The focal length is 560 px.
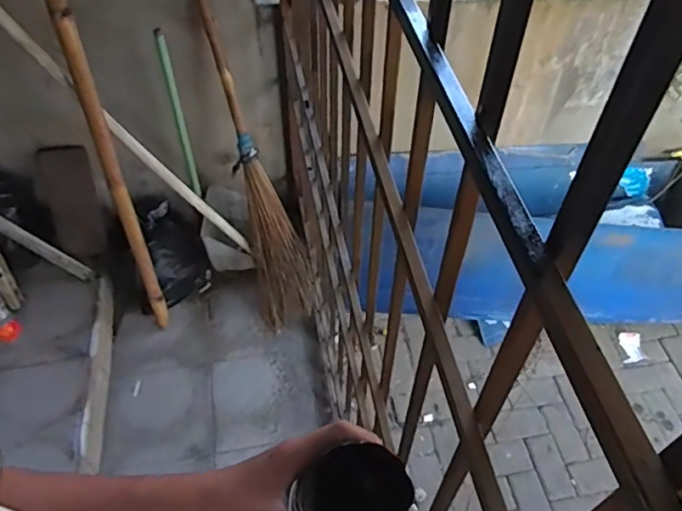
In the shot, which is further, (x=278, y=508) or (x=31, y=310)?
(x=31, y=310)

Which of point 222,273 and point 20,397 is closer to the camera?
point 20,397

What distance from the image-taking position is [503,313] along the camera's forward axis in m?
1.970

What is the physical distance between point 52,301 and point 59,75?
0.669 m

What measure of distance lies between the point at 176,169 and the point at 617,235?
4.734 feet

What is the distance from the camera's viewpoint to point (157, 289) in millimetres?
1712

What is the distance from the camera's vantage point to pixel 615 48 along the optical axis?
1.744 meters

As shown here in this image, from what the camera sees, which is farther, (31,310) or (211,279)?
(211,279)

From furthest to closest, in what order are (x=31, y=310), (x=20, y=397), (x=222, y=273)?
(x=222, y=273)
(x=31, y=310)
(x=20, y=397)

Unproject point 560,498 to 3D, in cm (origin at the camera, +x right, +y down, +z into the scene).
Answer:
(68.2, 75.5, 169.6)

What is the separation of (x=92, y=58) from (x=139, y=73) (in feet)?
0.370

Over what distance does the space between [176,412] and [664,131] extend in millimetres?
1987

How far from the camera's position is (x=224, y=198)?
2.013 meters

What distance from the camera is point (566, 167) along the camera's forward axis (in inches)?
81.20

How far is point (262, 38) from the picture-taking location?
5.170ft

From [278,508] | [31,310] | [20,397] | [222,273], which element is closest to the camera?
[278,508]

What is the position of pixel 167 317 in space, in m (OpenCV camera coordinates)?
(-0.517, 0.185, 1.746)

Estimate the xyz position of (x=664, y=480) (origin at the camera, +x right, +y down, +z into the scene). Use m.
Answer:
(0.125, 0.087, 0.208)

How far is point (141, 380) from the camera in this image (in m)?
1.692

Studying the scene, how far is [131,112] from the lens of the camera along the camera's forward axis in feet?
5.098

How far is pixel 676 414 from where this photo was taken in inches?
73.94

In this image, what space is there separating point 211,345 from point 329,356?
396 millimetres

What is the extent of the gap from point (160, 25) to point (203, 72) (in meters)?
0.224
